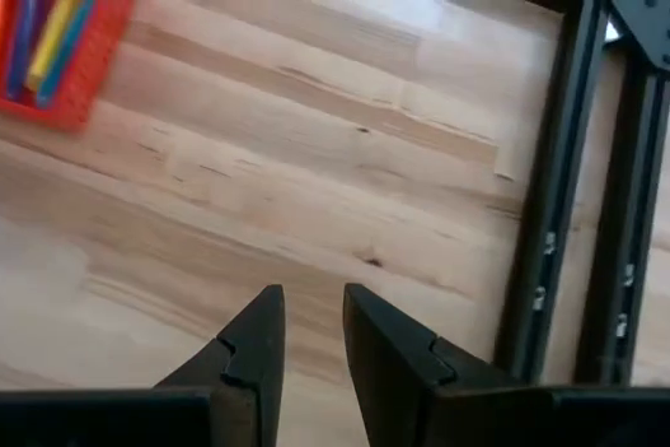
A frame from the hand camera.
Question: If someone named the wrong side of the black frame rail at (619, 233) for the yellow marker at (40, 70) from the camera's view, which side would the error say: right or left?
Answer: right

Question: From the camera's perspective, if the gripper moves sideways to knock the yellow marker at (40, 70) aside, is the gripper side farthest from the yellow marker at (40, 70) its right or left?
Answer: right

